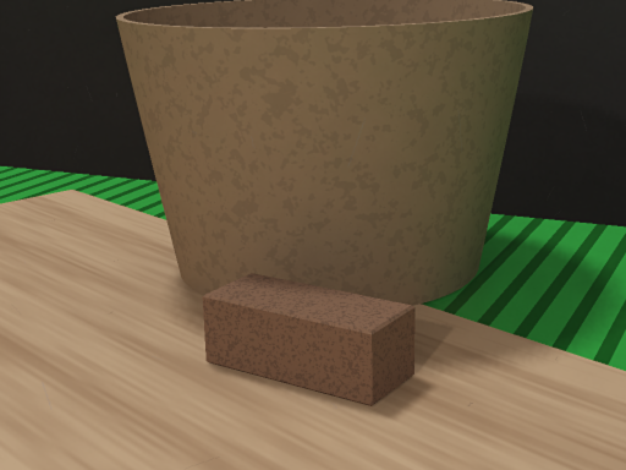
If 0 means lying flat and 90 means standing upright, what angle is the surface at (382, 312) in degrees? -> About 0°
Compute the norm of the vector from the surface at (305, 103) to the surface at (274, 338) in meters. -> About 0.077 metres
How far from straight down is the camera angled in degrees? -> About 74°
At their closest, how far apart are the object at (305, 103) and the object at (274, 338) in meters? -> About 0.019 metres
